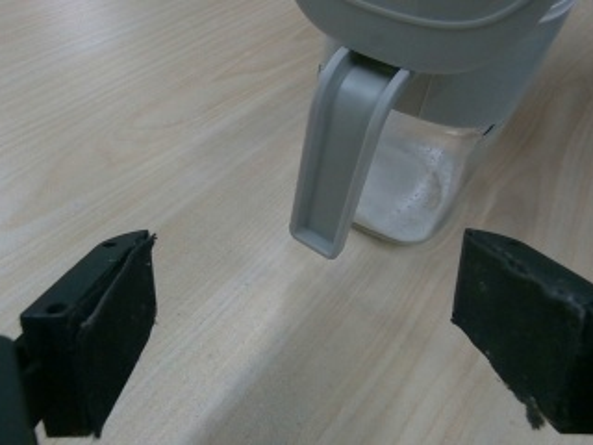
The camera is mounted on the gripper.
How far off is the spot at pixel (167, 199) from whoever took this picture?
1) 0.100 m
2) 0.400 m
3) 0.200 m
3
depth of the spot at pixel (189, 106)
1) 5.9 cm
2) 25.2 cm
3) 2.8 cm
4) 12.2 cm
2
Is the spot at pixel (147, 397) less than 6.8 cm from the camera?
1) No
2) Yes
1
